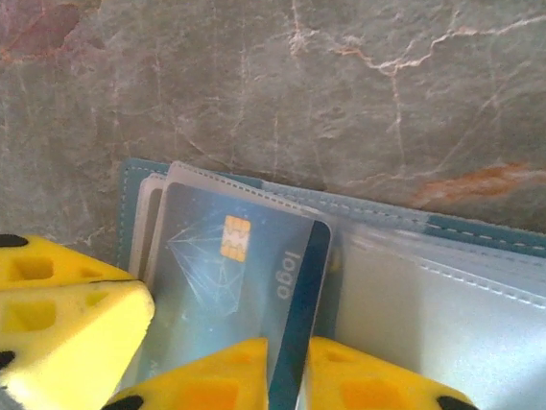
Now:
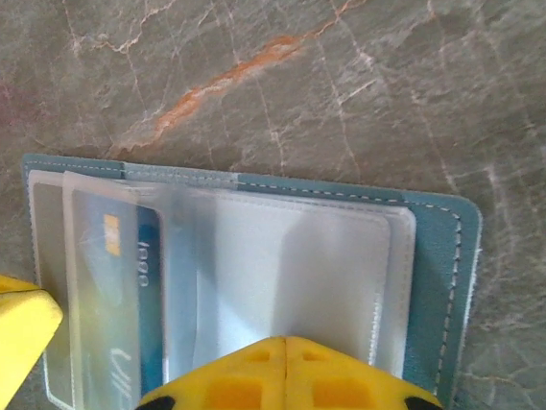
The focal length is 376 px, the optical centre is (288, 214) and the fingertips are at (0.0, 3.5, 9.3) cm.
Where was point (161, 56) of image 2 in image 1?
[461, 99]
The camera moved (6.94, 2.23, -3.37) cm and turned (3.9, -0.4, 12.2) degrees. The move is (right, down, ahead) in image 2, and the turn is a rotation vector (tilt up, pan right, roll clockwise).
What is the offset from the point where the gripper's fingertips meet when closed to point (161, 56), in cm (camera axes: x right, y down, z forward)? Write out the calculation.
In image 1: (461, 99)
Lens distortion: small
With the camera's turn undone = (461, 99) rotated by (-3.9, 0.4, -12.2) degrees = (435, 93)
Disparity in x = 435 − 161 = 274 px
Pixels from centre = 435 − 288 = 147 px
Depth = (focal length × move right − pixels from centre × move ahead) / disparity = (376 × 6.94 − 147 × (-3.37)) / 274 = (2609.44 − (-495.39)) / 274 = 3104.83 / 274 = 11.3 cm
Right of the camera = (x − centre x) × depth / focal length = (161 − 288) × 11.3 / 376 = -3.8 cm
Down from the camera = (y − centre y) × depth / focal length = (56 − 214) × 11.3 / 376 = -4.7 cm
From the fingertips = (right, down, depth) − fingertips = (-3.8, -4.7, 11.3) − (0.0, 3.5, 9.3) = (-3.8, -8.2, 2.0) cm
Would closing now pinch that exact spot? no
